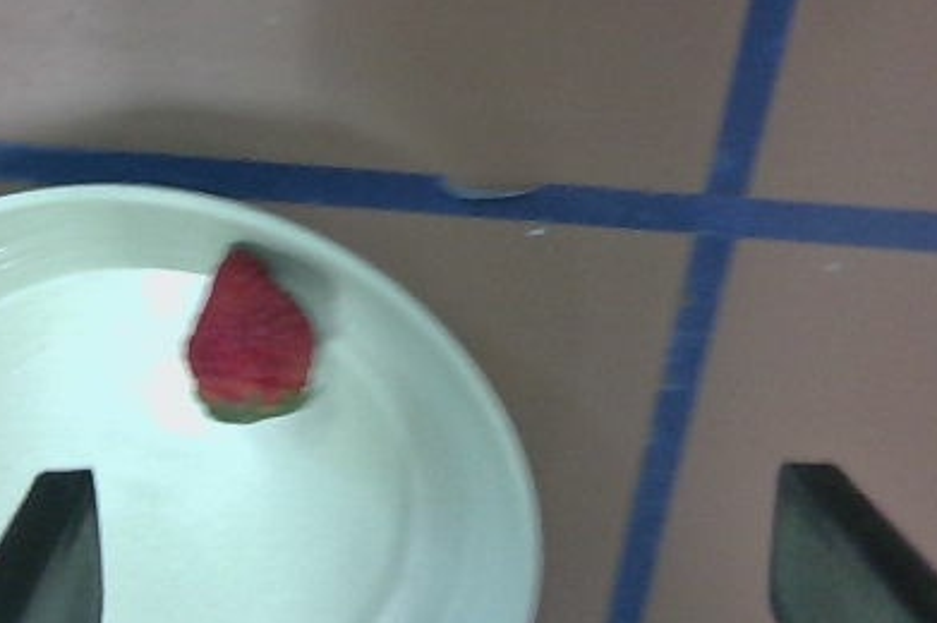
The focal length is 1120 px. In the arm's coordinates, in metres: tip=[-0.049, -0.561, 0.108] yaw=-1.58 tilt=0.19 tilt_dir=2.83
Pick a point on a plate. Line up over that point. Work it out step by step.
Plate: pixel (324, 569)
Going straight down, the gripper lands at: (436, 209)
Offset right in the image ~ -0.028 m
Offset up in the image ~ -0.097 m
Image right, in the arm's axes = (cos(yaw), sin(yaw)) = (cos(-1.58), sin(-1.58)) = (-0.009, -1.000)
Image up, in the arm's axes = (-sin(yaw), cos(yaw)) = (1.000, -0.009)
Move = offset right * image right + offset up * image up = -0.028 * (-0.009, -1.000) + (-0.097) * (1.000, -0.009) = (-0.097, 0.029) m
Goal = tip + move = (-0.049, -0.561) + (-0.097, 0.029) = (-0.146, -0.532) m
Length of the move = sqrt((-0.097)**2 + 0.029**2) = 0.101 m
Already lined up (within 0.02 m)? 0.101 >= 0.02, so no
